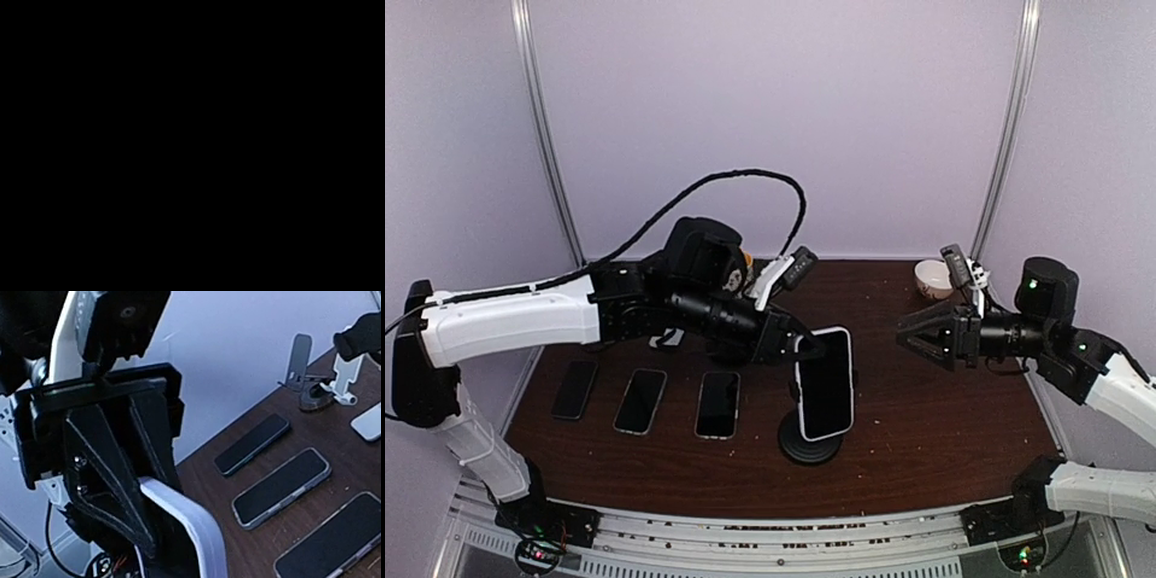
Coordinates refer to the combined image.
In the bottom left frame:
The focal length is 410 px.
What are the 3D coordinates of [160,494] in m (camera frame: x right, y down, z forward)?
(-0.014, 0.026, 0.181)

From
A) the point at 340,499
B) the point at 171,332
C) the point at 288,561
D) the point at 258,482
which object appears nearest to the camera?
the point at 288,561

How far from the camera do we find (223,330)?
83.5 centimetres

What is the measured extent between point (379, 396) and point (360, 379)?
0.253 feet

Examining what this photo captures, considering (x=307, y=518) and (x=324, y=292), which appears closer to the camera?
(x=307, y=518)

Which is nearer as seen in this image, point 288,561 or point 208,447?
point 288,561

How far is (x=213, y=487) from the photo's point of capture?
2.283 ft

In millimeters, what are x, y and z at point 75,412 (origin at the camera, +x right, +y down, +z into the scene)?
(-57, -11, 200)

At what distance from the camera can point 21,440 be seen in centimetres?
20.8

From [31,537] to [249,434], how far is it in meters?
0.544

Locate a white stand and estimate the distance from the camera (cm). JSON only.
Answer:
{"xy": [345, 376], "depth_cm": 52.0}

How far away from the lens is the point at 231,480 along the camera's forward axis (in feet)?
2.233

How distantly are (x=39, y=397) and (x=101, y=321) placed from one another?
0.058 m

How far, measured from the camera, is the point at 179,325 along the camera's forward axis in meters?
0.810

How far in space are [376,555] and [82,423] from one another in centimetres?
35.1

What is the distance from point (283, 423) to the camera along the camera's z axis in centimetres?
70.2

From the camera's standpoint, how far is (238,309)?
0.828m

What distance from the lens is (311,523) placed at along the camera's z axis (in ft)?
1.630
